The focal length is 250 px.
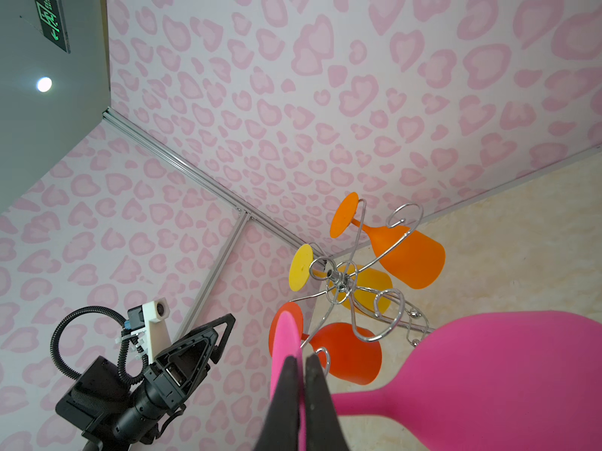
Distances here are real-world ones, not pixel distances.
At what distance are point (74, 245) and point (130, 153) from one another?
32.8 centimetres

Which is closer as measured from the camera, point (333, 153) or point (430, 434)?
point (430, 434)

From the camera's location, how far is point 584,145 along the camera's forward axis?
19.18 inches

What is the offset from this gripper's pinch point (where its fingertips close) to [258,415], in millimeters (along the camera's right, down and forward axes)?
(-140, 537, 736)

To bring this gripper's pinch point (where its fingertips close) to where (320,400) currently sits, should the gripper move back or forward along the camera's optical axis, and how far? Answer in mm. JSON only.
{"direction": "back", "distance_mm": 23}

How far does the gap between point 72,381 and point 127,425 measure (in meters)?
0.449

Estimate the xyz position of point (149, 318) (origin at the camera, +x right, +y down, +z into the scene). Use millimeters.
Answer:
(-225, 129, 371)

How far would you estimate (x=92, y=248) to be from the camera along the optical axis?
2.401ft

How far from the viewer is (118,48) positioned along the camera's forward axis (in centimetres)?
66.5

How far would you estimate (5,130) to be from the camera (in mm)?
1819

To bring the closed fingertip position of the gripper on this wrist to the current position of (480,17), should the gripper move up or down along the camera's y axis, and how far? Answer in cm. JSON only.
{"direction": "up", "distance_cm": 36.1}

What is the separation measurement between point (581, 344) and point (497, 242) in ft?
1.638

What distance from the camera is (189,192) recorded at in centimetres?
92.8

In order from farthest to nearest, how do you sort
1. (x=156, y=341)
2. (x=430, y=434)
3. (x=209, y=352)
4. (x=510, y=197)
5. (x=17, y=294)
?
1. (x=17, y=294)
2. (x=510, y=197)
3. (x=156, y=341)
4. (x=209, y=352)
5. (x=430, y=434)

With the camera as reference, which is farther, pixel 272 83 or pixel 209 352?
pixel 272 83

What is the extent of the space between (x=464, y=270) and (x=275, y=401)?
60.0cm

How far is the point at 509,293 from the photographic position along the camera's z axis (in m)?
0.457

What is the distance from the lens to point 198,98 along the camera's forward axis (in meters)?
0.711

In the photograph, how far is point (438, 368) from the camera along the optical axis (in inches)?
4.65

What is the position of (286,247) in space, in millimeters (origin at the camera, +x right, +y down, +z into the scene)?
(-62, 88, 1082)

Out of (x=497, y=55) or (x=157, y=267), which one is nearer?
(x=497, y=55)

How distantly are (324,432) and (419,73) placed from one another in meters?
0.582

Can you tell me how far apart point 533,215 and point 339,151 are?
1.418ft

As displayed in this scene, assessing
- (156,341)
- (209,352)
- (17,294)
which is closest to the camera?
(209,352)

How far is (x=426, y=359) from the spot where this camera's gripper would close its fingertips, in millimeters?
71

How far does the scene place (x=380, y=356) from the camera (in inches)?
15.57

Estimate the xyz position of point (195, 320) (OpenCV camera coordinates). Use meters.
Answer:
(-0.329, 0.277, 0.780)
